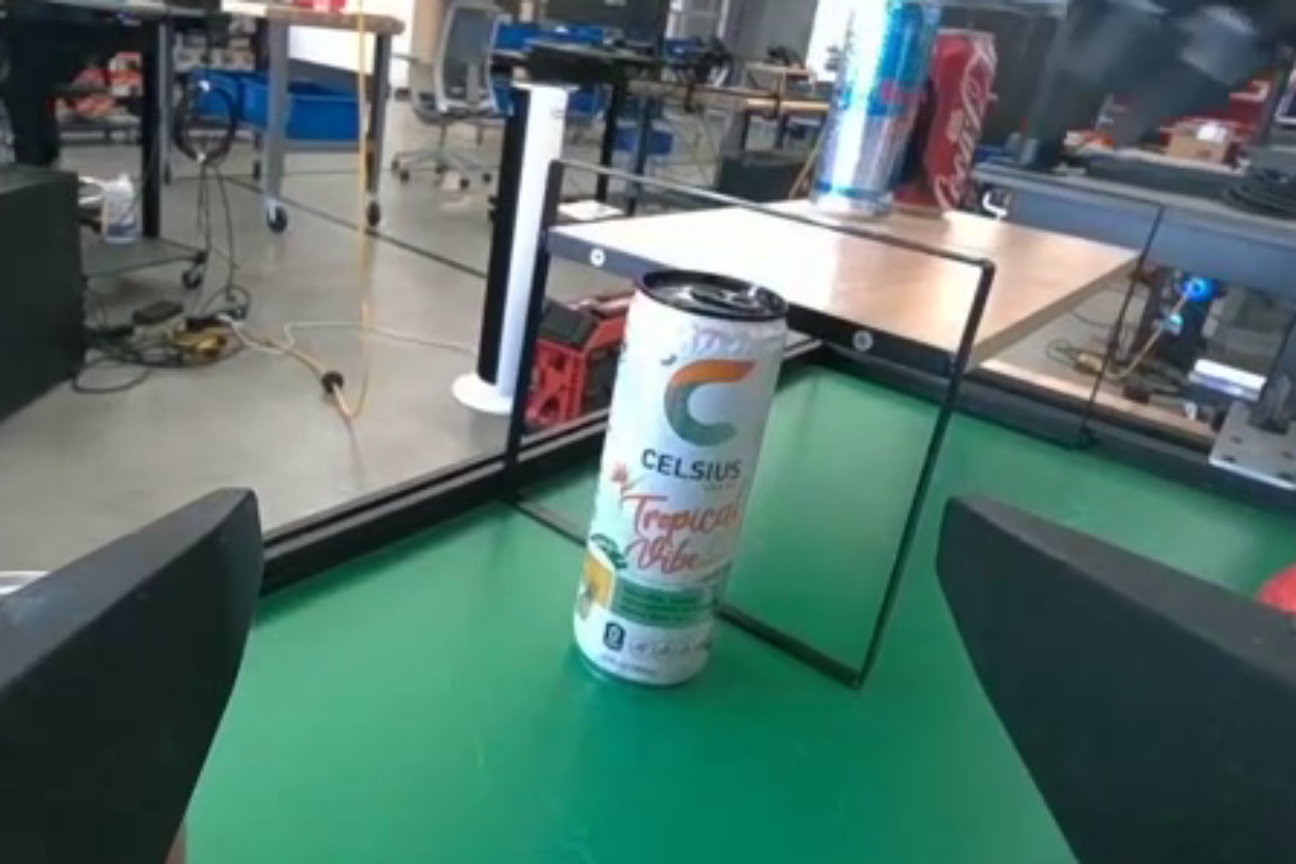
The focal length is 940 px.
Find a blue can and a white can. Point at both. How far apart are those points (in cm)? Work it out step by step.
Blue can: at (879, 82), depth ~ 58.7 cm
White can: at (705, 326), depth ~ 31.3 cm
Offset across the image ~ 23.3 cm
Depth offset = 58.7 - 31.3 = 27.4 cm
Straight-line distance = sqrt(offset across the image**2 + depth offset**2) = sqrt(23.3**2 + 27.4**2) = 36.0 cm
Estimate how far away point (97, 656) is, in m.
0.072
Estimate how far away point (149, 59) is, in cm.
279.6
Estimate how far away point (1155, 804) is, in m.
0.077
